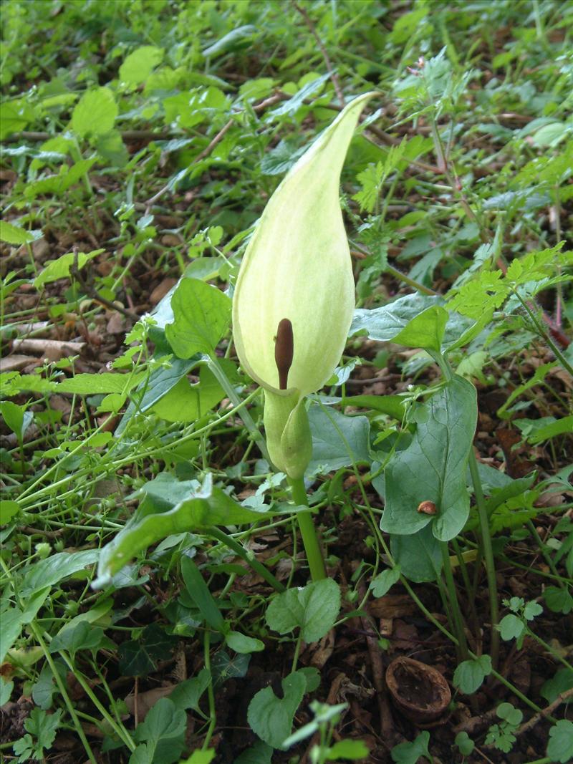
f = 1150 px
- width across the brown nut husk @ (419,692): 1 inch.
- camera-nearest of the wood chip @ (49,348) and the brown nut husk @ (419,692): The brown nut husk.
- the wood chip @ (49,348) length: 2 inches.
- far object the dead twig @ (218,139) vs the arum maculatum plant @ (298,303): The dead twig.
